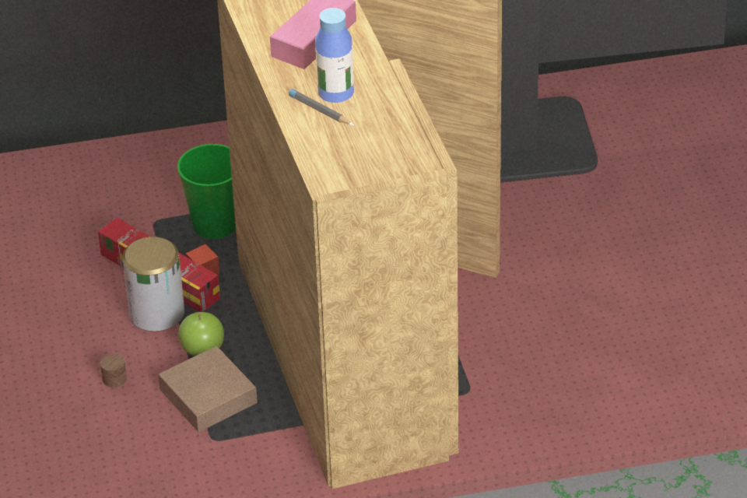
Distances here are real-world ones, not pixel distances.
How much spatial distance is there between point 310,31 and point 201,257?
1.695 ft

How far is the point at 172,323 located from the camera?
345.2cm

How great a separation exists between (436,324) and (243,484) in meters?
0.34

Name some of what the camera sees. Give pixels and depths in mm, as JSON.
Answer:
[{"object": "cup", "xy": [208, 190], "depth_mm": 3517}, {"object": "block", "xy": [305, 30], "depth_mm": 3108}]

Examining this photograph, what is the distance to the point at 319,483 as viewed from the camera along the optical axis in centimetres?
324.4

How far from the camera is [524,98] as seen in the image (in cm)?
364.0

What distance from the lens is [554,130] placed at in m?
3.74

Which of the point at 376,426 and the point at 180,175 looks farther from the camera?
the point at 180,175

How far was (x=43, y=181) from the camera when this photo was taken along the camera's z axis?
3695mm

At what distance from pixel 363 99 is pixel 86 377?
1.980 feet

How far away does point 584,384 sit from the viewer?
11.035 ft

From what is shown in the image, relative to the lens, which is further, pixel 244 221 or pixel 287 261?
pixel 244 221

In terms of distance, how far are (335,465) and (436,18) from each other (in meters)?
0.57

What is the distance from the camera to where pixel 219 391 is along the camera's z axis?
3.33m

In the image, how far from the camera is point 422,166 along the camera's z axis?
116.71 inches

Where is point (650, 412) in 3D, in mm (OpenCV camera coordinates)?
(355, 210, 3321)

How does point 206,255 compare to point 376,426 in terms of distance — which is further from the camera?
point 206,255

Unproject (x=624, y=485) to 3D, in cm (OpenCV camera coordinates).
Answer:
(43.1, 40.6, 446.0)
